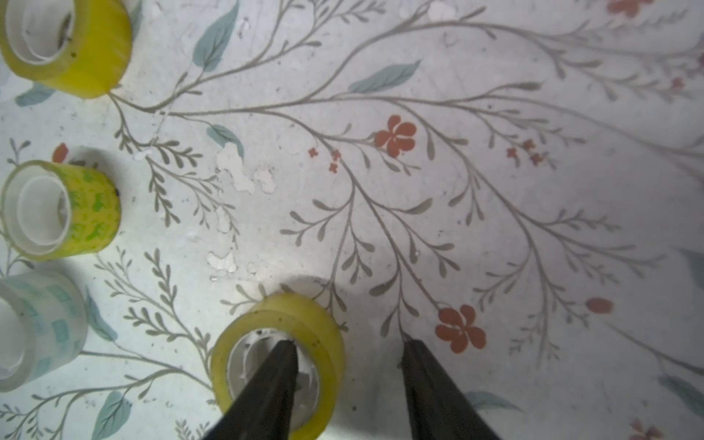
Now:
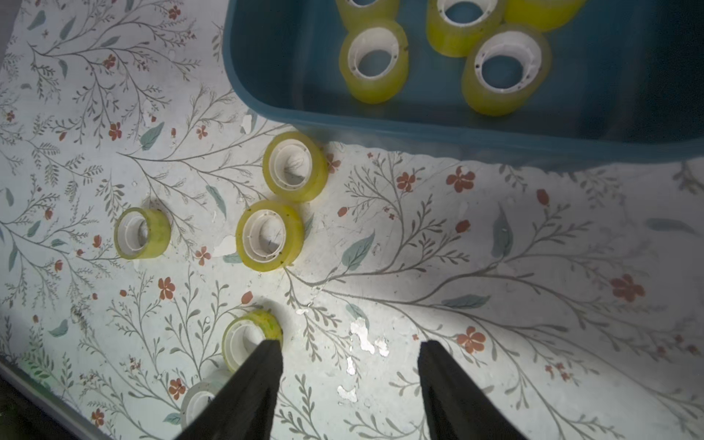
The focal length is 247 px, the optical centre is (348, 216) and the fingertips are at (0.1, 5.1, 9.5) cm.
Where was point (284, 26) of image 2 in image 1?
out of view
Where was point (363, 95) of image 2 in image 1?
out of view
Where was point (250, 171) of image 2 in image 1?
out of view
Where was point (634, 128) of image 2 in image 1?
out of view
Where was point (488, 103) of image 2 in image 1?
out of view
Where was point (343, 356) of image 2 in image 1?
[211, 208]
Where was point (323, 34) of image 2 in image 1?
out of view
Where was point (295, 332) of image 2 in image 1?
[137, 189]
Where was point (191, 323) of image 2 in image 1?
out of view
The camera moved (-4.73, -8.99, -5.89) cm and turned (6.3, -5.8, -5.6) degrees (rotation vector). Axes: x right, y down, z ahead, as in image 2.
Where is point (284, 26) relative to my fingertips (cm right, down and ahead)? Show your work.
Match in image 1: out of view, so can't triangulate
Estimated depth: about 18.3 cm
Right of the camera: about -4.7 cm
Down from the camera: about -13.1 cm
From the fingertips = (right, down, depth) - fingertips = (-4.7, -13.1, 18.3) - (0.1, 5.1, 9.5) = (-4.8, -18.2, 8.8) cm
Between the fingers? no
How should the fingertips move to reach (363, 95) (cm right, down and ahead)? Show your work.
Match in image 1: out of view, so can't triangulate
Estimated depth: about 17.9 cm
Right of the camera: about 1.1 cm
Down from the camera: about -8.1 cm
From the fingertips = (right, down, depth) - fingertips = (1.1, -8.1, 17.9) - (0.1, 5.1, 9.5) = (1.0, -13.2, 8.4) cm
Between the fingers? no
